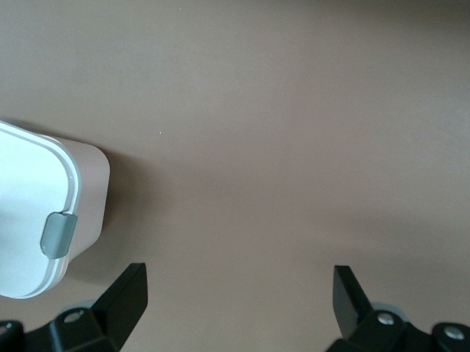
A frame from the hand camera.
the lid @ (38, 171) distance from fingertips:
40.6 centimeters
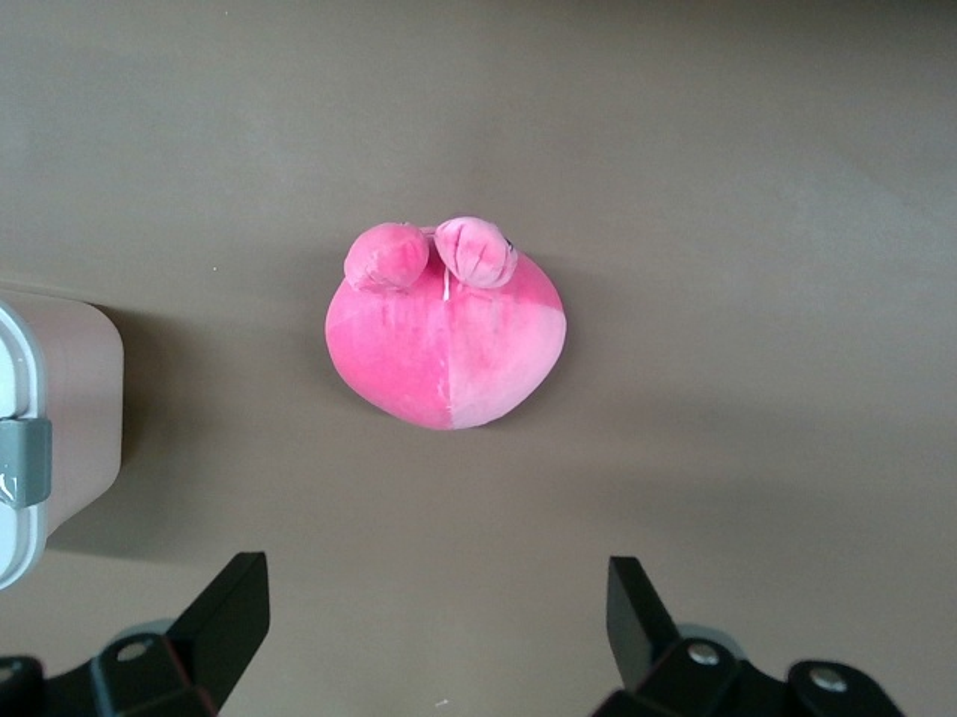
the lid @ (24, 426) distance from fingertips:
38.6 centimeters
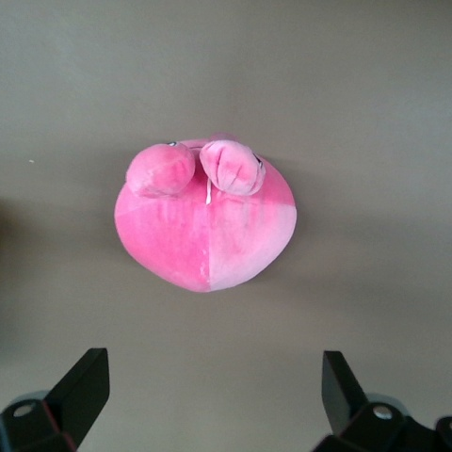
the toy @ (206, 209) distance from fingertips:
17.2 centimeters
